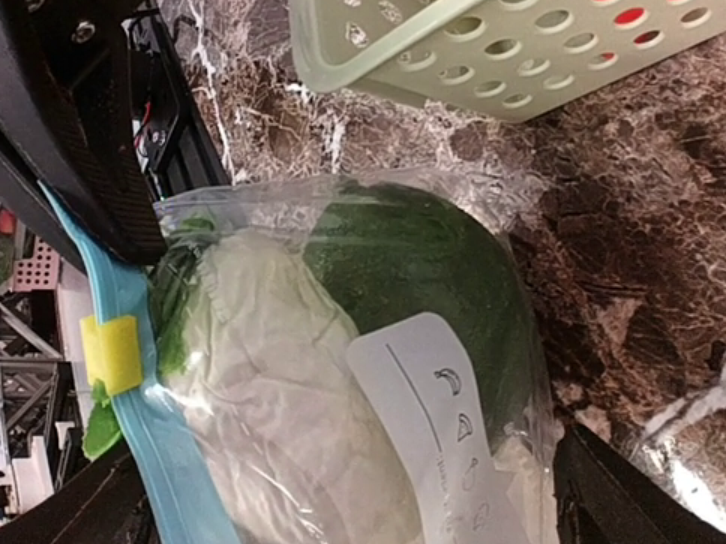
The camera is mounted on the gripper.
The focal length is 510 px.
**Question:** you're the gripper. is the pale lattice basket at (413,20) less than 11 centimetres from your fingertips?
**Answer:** Yes

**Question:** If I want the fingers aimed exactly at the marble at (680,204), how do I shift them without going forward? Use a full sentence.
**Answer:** Before approaching the marble at (680,204), the arm must first move 9.1 centimetres to the right and 3.0 centimetres up.

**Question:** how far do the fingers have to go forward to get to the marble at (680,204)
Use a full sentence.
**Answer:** Counting only the direction the gripper points, the marble at (680,204) is ahead of the jaw tips by 5.3 centimetres.

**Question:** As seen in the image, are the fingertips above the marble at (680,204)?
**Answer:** No.

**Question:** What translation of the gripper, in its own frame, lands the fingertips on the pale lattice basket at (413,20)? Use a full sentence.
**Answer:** In the gripper frame, the offset from the fingertips to the pale lattice basket at (413,20) is 1.0 centimetres to the right, 7.7 centimetres up and 4.3 centimetres forward.

